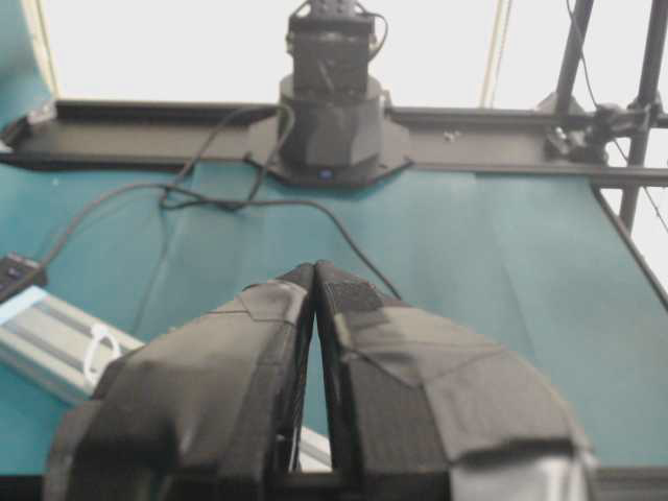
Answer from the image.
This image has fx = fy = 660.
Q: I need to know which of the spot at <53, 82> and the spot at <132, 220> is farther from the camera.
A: spot at <53, 82>
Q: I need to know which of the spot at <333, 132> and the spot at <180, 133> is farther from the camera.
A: spot at <180, 133>
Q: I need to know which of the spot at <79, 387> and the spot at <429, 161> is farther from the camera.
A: spot at <429, 161>
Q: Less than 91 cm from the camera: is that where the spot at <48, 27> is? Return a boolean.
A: false
